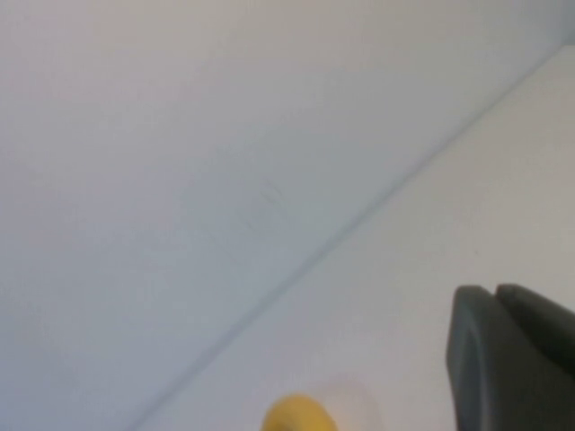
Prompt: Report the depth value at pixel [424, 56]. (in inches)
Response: Approximately 30.3 inches

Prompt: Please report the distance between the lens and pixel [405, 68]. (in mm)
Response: Approximately 765 millimetres

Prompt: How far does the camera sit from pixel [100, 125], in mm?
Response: Approximately 649 millimetres

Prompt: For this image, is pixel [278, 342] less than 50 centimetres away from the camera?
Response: No

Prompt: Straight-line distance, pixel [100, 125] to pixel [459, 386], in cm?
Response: Approximately 61.4 centimetres

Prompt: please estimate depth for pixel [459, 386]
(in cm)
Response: Approximately 11.1 centimetres

